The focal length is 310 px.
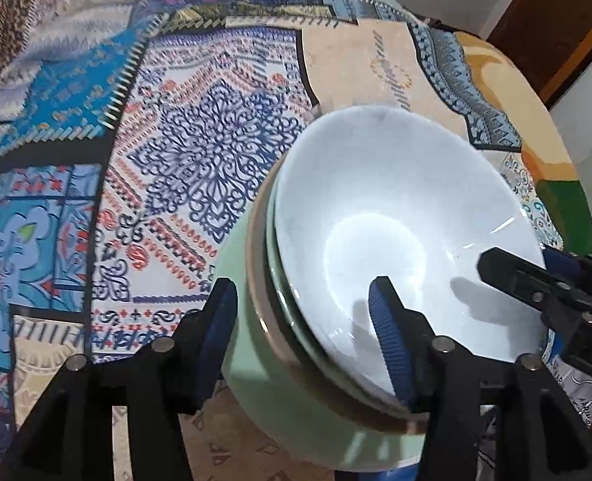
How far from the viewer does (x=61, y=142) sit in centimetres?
18.4

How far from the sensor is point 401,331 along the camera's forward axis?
0.09m

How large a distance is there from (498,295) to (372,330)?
0.07 metres

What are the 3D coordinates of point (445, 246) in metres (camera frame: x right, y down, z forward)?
(0.079, 0.005, 0.152)

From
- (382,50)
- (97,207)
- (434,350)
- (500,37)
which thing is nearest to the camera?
(434,350)

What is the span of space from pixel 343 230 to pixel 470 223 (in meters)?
0.07

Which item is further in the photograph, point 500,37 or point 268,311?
point 500,37

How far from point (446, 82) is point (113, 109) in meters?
0.36

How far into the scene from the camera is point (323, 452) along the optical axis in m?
0.12

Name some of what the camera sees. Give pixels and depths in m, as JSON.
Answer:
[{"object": "white bowl", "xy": [400, 234], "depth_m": 0.152}, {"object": "patchwork bedspread", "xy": [183, 143], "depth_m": 0.203}, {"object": "pale green bowl", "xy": [254, 365], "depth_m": 0.127}, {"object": "brown-rimmed dish", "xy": [276, 335], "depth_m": 0.093}]

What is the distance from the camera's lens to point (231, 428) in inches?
5.38

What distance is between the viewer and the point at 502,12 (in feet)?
4.16

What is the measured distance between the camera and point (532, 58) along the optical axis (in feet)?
3.96

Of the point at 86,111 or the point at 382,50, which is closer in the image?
the point at 86,111

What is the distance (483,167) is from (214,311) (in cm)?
14.4

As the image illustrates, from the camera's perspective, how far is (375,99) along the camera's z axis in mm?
249

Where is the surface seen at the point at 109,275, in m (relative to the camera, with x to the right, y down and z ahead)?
(-0.111, 0.024, 0.162)

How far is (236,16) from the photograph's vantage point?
268mm
